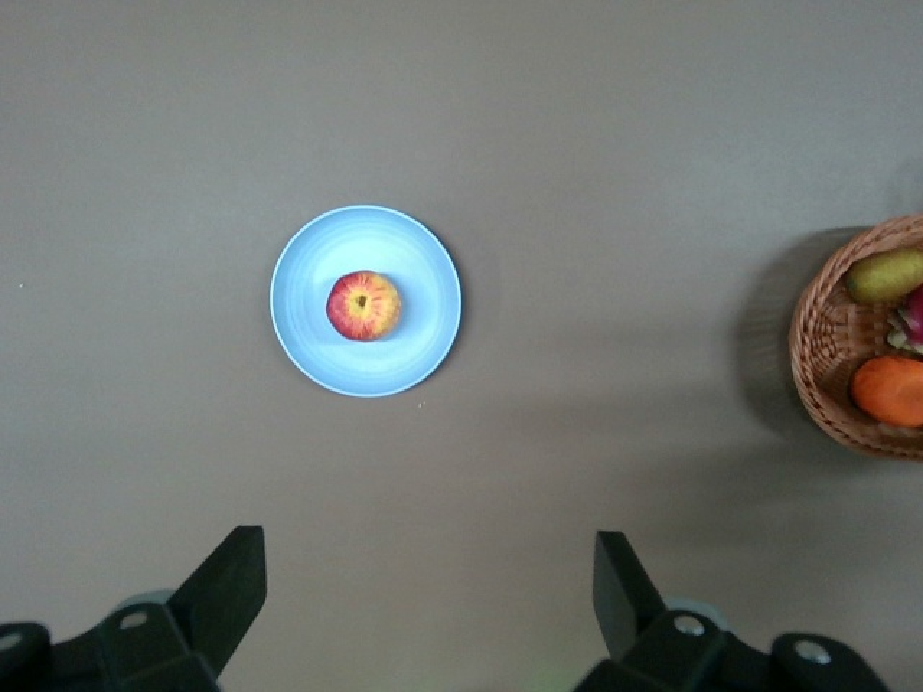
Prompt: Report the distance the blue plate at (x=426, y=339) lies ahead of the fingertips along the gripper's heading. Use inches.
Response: approximately 17.2 in

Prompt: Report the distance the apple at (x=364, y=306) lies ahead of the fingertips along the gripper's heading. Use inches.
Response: approximately 15.2 in

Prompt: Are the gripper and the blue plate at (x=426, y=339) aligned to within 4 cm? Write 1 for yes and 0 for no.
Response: 0

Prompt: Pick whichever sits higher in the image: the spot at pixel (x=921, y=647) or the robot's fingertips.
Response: the robot's fingertips

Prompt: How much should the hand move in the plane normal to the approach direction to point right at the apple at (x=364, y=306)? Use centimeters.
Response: left by 8.9 cm / up by 7.3 cm

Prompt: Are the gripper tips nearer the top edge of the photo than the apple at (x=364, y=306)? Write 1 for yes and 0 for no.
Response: 0

